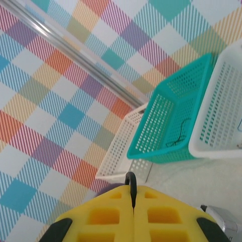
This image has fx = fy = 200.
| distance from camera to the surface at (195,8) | 0.523 meters |
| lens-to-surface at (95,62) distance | 0.898 meters |
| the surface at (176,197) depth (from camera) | 0.500 meters |
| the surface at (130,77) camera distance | 0.880 meters |
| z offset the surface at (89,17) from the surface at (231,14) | 0.216 meters |
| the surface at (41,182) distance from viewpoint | 0.730 meters |
